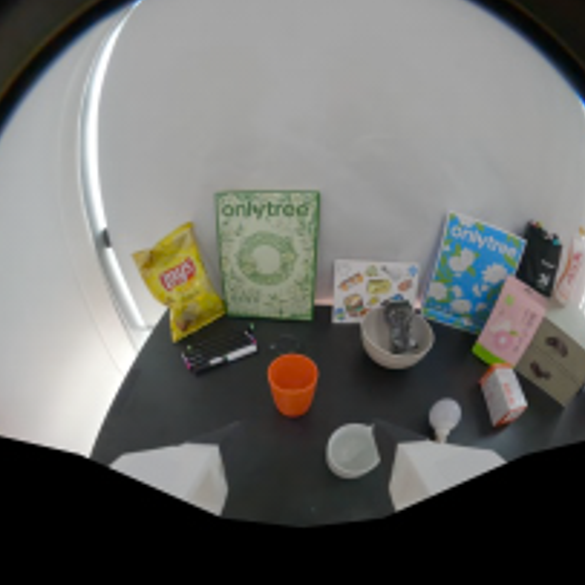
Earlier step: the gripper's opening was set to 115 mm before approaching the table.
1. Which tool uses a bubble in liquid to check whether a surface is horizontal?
A spirit level
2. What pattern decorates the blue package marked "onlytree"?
White flowers
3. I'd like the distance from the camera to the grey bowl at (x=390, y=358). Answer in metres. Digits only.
0.40
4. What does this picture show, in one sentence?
A dark table against a pale wall holds a yellow snack bag, green and blue packages, an orange cup, bowls, a light bulb and various small boxes, with two white gripper jaws in front.
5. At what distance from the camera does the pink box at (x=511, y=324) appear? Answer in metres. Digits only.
0.39
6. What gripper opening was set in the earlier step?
The gripper opening was set to 115 mm.
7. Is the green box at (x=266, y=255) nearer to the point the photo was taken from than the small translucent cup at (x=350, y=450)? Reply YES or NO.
NO
